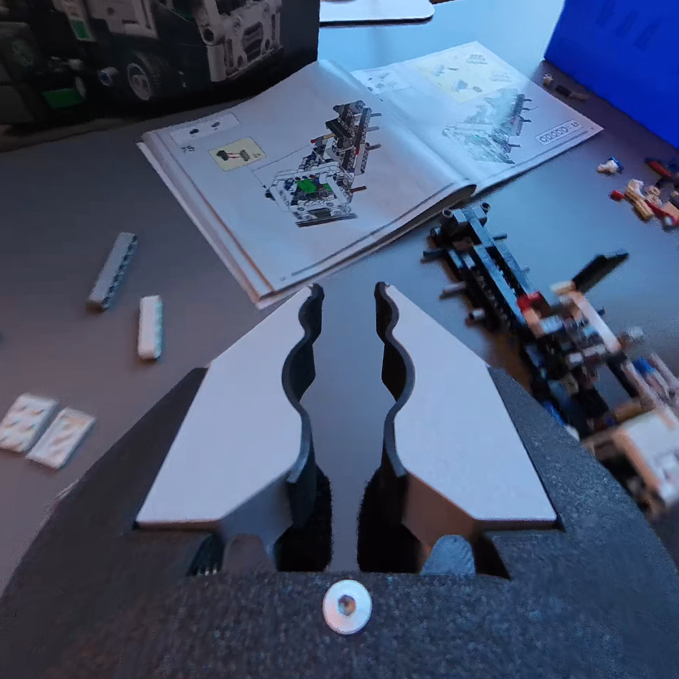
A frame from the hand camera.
Prompt: What is the distance between the camera and the spot at pixel x=517, y=53? Use inches. Round it. Digits only.
Response: 17

Prompt: How far off is the spot at pixel x=377, y=105 from whoever took this picture? Use inches. Round it. Digits only.
Response: 12

Prompt: Would you say the spot at pixel x=360, y=294 or the spot at pixel x=589, y=122 is farther from the camera?
Response: spot at pixel x=589, y=122

Prompt: Estimate depth: the spot at pixel x=193, y=475. Use inches. Round it. Digits only.
Response: 3

Prompt: Which one is closer to the lens, the spot at pixel x=336, y=244 or the spot at pixel x=458, y=505, in this image?
Response: spot at pixel x=458, y=505

Prompt: What is the true 3D distance from the spot at pixel x=193, y=475 to the spot at pixel x=458, y=505? Use inches. Round it. Digits only.
Response: 2

